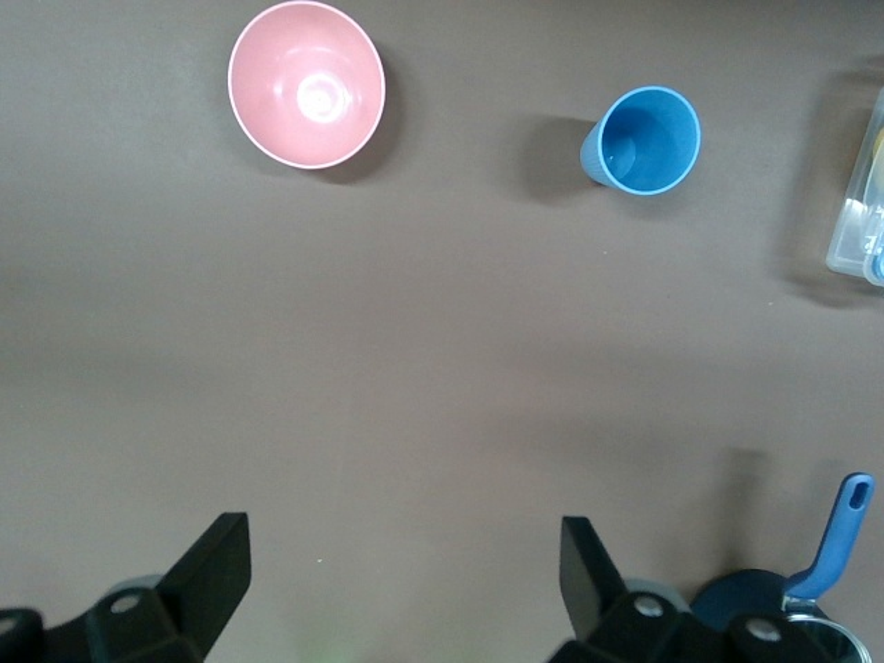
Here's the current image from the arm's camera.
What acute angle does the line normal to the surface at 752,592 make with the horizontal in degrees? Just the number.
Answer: 2
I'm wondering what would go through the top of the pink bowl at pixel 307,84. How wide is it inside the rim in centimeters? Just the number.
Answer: 13
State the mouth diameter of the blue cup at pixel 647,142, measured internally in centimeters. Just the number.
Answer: 8
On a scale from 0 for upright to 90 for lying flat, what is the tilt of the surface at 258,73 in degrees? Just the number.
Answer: 39
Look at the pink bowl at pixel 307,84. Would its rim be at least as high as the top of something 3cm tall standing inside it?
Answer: Yes.
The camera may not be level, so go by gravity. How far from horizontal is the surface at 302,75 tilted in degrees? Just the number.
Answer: 18
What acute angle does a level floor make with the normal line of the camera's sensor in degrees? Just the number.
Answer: 77
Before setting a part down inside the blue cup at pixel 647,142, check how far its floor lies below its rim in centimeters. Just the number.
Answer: 10
